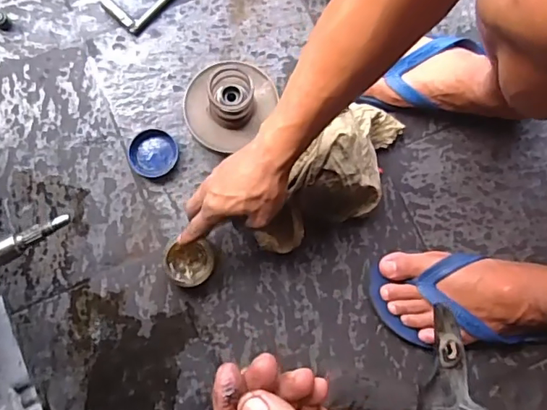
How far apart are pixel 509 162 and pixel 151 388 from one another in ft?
1.709

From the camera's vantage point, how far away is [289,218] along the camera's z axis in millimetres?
600

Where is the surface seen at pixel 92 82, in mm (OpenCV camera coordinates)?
(-237, -162, 625)

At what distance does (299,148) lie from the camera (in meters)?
0.466

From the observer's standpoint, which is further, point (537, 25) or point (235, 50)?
point (235, 50)

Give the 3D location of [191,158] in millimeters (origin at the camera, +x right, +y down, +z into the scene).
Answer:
(-105, -61, 625)

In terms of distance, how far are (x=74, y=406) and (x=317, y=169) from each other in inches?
15.18

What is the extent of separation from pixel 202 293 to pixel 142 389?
0.406 feet

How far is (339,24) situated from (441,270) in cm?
32.4

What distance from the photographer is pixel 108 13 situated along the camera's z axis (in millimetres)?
630

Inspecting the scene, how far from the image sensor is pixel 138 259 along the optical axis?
2.008ft

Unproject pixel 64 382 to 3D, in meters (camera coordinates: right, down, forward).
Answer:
(-0.242, 0.200, 0.592)

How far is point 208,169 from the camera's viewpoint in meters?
0.628

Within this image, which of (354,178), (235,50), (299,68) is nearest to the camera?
(299,68)

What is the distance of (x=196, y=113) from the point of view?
610mm

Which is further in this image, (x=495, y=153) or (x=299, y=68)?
(x=495, y=153)

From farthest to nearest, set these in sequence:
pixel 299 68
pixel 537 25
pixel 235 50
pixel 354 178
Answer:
pixel 235 50 > pixel 354 178 > pixel 299 68 > pixel 537 25

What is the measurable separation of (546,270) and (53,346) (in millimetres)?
553

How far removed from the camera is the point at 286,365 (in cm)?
61.2

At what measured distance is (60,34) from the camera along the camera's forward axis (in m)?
0.627

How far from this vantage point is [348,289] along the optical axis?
2.051 feet

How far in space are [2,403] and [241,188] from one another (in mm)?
258
